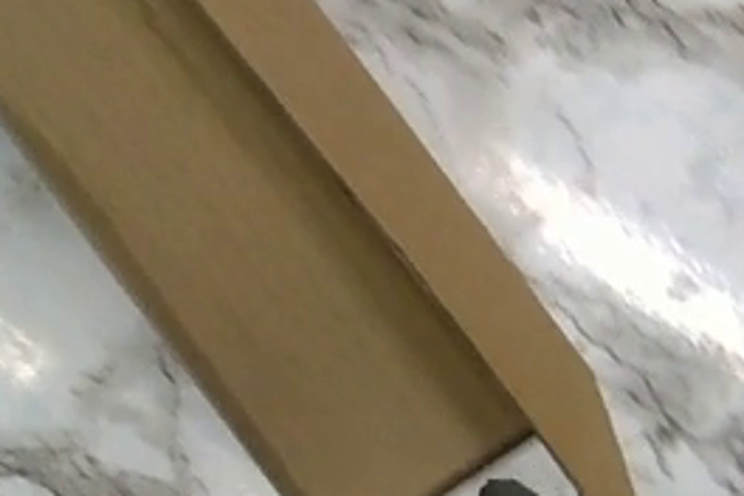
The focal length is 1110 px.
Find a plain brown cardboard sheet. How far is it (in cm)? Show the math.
Location: (122, 12)
Edges: (103, 248), (356, 60)
Size in pixels = sqrt((356 - 103)**2 + (248 - 60)**2) = 315 px
True size ~ 5.7 cm
Distance from the camera = focal length * true size / size in pixels = 1110 * 5.7 / 315 = 20.1 cm
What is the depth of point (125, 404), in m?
0.312
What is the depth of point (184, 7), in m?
0.201
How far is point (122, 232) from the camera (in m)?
0.204
